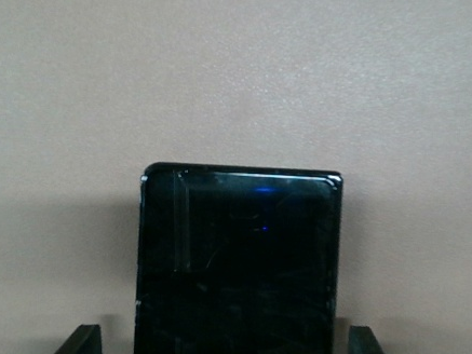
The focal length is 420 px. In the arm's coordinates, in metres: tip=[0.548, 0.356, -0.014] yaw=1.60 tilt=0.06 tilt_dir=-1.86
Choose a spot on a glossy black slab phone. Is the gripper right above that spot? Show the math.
Glossy black slab phone: pixel (238, 245)
Where the gripper would land: (225, 335)
Offset right in the picture ≈ 0.008 m
Offset up in the picture ≈ 0.040 m
Picture right, in the arm's axes = (cos(yaw), sin(yaw)) = (cos(1.60), sin(1.60)) = (-0.029, 1.000)
Picture up, in the arm's axes = (-sin(yaw), cos(yaw)) = (-1.000, -0.029)
Move = offset right × picture right + offset up × picture up = 0.008 × (-0.029, 1.000) + 0.040 × (-1.000, -0.029) = (-0.040, 0.007) m
Goal = tip + move = (0.548, 0.356) + (-0.040, 0.007) = (0.508, 0.363) m
Distance to move = √((-0.040)² + 0.007²) = 0.041 m
Lined up (within 0.02 m)? 0.041 ≥ 0.02, so no
